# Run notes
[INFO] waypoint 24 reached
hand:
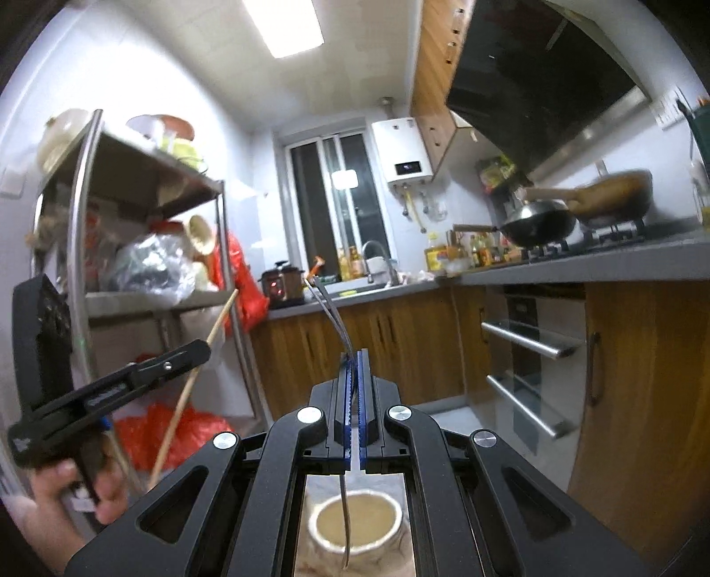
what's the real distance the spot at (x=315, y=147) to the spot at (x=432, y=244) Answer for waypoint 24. 1.38 m
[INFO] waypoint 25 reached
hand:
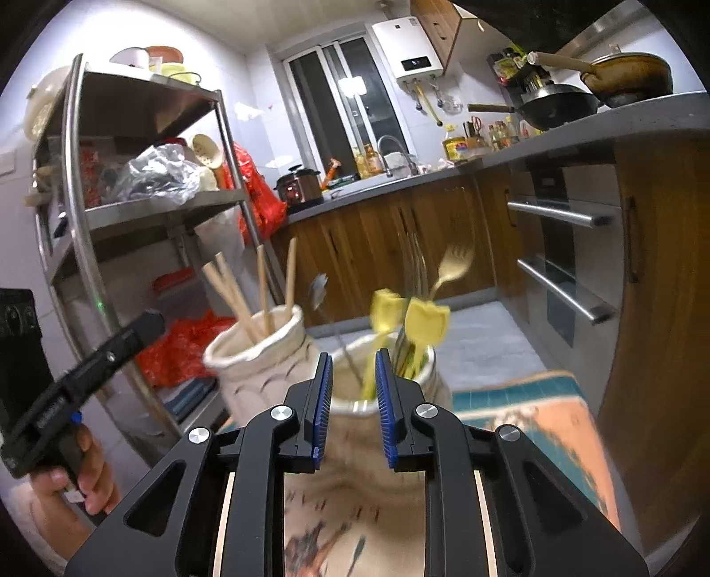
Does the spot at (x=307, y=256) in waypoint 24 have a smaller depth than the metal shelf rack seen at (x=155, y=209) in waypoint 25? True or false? false
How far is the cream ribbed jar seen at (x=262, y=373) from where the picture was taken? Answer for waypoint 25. 0.16 m
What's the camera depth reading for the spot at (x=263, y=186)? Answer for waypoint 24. 1.99 m
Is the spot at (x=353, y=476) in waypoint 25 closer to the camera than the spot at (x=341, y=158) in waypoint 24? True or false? true
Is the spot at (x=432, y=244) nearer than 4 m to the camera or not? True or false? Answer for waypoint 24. true
